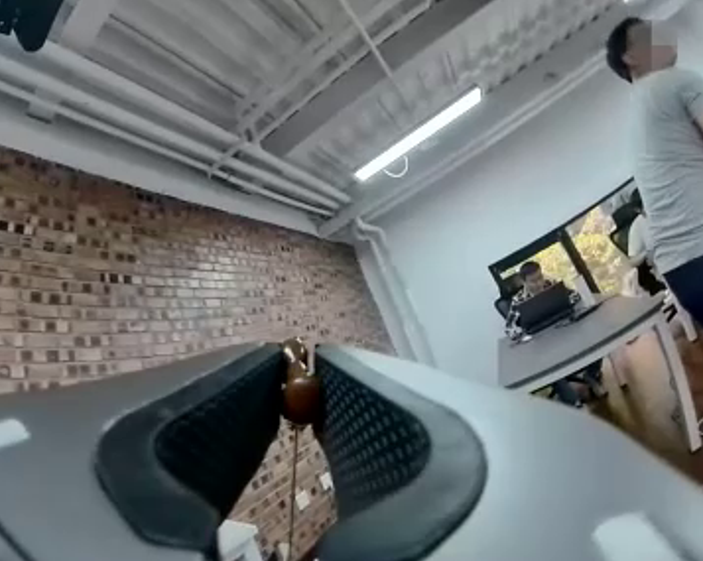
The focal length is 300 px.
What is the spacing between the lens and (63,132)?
1.026m

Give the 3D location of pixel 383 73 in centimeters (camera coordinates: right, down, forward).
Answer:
(26.5, -140.4, 173.8)

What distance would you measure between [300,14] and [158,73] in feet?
3.199

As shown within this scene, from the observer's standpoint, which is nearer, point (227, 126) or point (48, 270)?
point (48, 270)

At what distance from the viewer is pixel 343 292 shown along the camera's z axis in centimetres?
319.9

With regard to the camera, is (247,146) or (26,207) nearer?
(26,207)

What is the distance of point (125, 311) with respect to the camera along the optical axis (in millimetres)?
1175

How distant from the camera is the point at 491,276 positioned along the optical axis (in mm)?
3189

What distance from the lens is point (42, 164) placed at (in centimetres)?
90.7

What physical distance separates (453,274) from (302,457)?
239.7cm

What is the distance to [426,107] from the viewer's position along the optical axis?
2.682 metres

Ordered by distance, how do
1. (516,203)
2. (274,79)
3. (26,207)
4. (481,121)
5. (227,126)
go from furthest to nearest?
(516,203), (481,121), (227,126), (274,79), (26,207)

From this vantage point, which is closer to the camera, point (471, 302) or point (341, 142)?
point (341, 142)

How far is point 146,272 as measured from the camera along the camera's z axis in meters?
1.340

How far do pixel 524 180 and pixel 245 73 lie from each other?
9.922 ft

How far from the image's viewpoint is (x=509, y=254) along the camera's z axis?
3110mm

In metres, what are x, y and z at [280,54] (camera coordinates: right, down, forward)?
(-0.430, -1.456, 1.518)

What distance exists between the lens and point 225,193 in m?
2.127

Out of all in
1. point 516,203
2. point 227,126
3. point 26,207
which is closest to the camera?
point 26,207

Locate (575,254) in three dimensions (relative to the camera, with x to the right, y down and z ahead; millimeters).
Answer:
(2464, -155, 2979)

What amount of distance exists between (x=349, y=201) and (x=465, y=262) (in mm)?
1456

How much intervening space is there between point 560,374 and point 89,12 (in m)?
2.535

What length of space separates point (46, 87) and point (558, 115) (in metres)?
4.402
